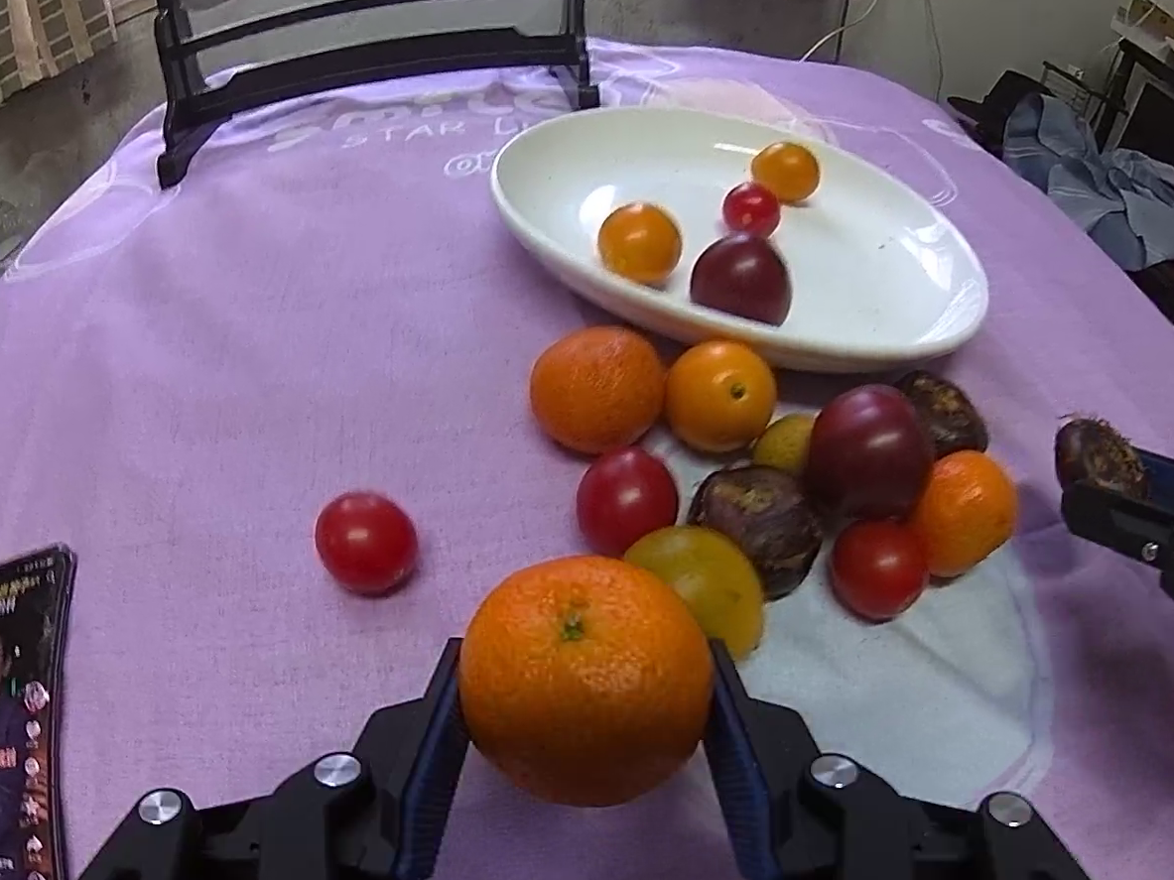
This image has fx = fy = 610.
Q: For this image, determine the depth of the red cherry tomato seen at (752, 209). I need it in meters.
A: 0.268 meters
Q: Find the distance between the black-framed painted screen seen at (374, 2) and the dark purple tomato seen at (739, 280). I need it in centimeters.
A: 40.7 centimeters
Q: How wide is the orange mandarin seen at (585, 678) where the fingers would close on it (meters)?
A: 0.042 meters
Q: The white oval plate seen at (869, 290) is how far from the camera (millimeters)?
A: 273 millimeters
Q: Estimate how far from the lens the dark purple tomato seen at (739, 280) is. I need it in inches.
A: 8.2 inches
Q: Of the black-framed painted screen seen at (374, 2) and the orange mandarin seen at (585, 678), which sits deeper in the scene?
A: The black-framed painted screen
